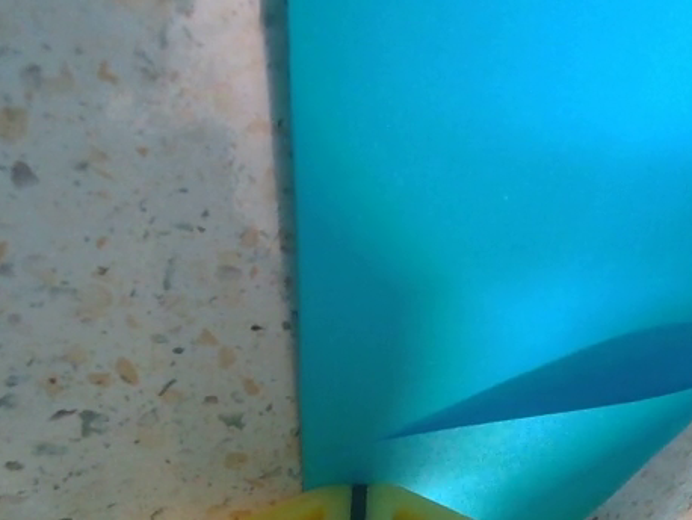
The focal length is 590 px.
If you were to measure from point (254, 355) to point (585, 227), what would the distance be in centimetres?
5.3

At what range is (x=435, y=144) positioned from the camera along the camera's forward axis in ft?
0.235

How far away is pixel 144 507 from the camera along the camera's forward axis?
74 mm

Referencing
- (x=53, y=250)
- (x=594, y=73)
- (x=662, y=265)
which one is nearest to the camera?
(x=53, y=250)

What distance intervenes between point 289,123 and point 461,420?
0.179 ft

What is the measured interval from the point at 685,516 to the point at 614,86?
0.421 feet

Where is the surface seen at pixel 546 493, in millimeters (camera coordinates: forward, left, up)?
(109, -38, -45)

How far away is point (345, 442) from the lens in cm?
8.3

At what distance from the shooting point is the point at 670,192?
9.4cm

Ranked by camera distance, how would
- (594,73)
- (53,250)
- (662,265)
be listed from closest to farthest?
1. (53,250)
2. (594,73)
3. (662,265)

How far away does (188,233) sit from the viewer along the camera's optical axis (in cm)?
6.3

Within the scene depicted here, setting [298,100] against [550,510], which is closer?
[298,100]

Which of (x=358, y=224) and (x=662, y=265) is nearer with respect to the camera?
(x=358, y=224)

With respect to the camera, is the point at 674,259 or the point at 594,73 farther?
the point at 674,259

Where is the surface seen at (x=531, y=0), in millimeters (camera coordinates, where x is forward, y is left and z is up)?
(70, -22, 30)

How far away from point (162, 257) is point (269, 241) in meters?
0.012

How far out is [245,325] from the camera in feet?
0.231

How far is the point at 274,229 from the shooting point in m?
0.067

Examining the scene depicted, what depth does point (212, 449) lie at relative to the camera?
7.5 cm

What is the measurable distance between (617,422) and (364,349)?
0.063 m

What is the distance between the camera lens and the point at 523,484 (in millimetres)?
105

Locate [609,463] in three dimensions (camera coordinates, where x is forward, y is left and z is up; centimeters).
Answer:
(11.6, -5.4, -4.1)
